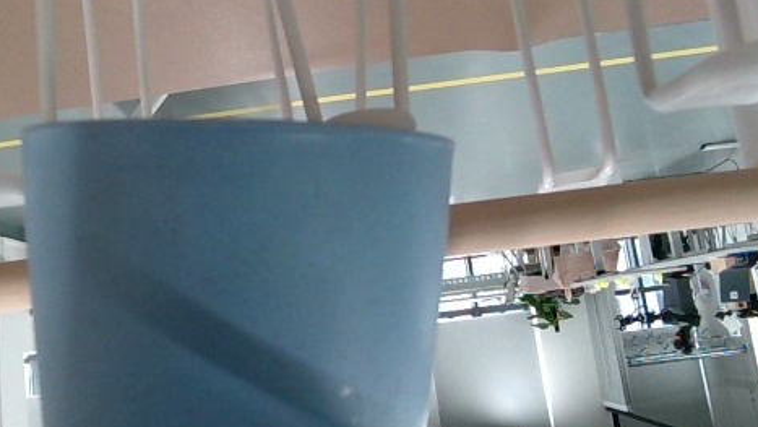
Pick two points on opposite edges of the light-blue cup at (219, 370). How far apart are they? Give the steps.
True span: about 6.3 cm
Endpoints: (39, 370), (430, 370)
Span in the image = 430 - 39 = 391 px
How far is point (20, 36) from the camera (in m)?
0.367
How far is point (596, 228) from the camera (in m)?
0.155
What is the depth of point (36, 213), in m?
0.093
